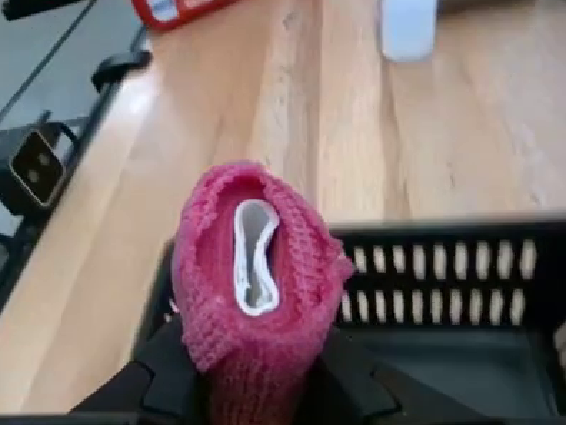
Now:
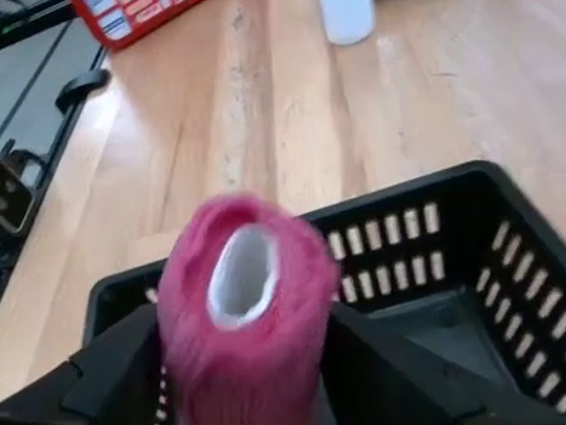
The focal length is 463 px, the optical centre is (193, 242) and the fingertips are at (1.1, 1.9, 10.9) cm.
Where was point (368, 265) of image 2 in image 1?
[421, 290]
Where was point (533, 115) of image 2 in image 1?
out of view
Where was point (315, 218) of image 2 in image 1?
[361, 234]
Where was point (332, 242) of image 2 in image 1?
[376, 258]
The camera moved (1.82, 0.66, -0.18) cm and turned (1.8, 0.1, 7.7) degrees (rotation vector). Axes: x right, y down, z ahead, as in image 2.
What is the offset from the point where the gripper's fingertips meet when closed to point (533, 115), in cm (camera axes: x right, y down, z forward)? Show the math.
Same point in image 1: out of view, so can't triangulate
Depth ≈ 22.7 cm
Right of the camera ≈ 17.0 cm
Down from the camera ≈ -6.3 cm
From the fingertips = (right, down, depth) - fingertips = (17.0, -6.3, 22.7) - (1.1, 1.9, 10.9) = (15.9, -8.2, 11.8) cm
Between the fingers? no
